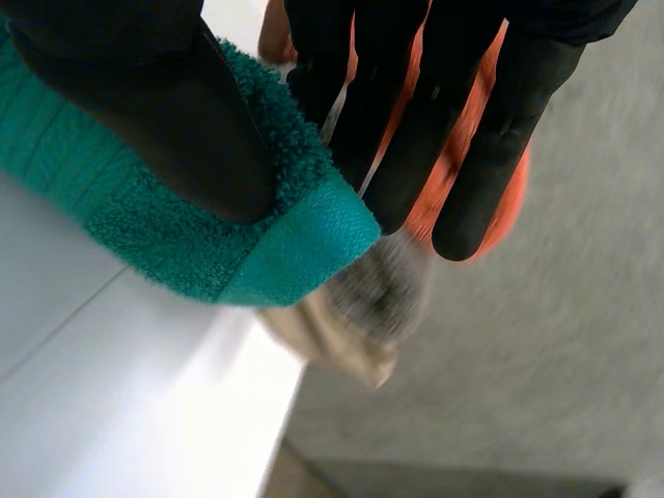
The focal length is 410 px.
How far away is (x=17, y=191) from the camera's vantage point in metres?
0.151

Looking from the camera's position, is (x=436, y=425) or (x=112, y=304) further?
(x=436, y=425)

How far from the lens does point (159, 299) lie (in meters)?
0.195

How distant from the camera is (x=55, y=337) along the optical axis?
150 mm

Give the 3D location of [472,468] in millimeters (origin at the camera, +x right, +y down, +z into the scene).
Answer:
(375, 580, 1054)

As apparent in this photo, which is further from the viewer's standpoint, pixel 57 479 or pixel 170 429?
pixel 170 429

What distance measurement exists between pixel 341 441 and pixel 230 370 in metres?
1.039

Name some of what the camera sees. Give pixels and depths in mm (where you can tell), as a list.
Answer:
- green towel (259,249)
- grey-beige cloth (353,322): 233 mm

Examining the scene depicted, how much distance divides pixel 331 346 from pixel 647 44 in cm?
57.7

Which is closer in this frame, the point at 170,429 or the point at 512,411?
the point at 170,429

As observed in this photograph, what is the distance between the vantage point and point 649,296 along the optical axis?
0.689 m

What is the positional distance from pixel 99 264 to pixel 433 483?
1.231 m

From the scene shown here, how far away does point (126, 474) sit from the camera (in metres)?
0.153

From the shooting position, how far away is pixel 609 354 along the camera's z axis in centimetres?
76.8

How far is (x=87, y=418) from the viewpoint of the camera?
14.9 centimetres

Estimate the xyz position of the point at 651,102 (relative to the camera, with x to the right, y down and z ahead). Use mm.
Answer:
(433, -193, 543)

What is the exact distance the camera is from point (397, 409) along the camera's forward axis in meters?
0.995

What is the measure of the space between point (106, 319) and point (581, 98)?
0.633 meters
